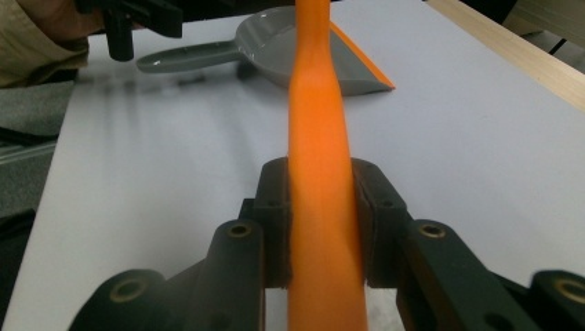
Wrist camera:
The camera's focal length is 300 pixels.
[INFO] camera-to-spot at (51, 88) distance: 1.41 metres.
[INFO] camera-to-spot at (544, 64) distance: 0.38 metres.
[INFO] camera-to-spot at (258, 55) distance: 0.36 metres.
